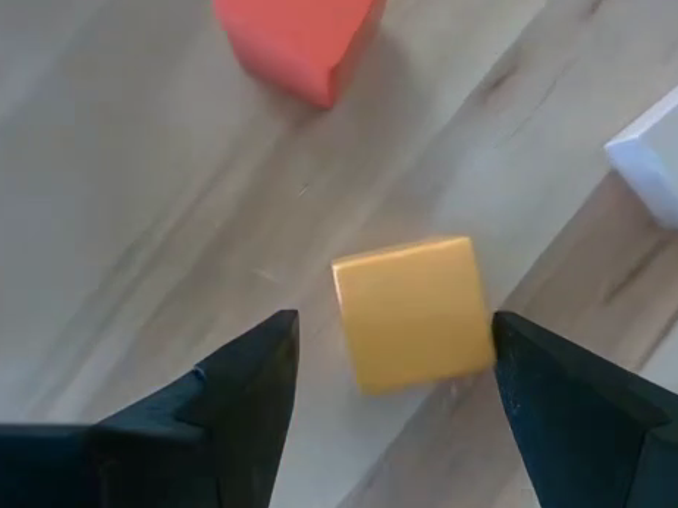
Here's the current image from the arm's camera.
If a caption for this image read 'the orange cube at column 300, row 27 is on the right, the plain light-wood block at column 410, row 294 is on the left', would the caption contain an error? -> yes
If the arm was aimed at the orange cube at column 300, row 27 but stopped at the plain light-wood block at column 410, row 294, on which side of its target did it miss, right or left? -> right
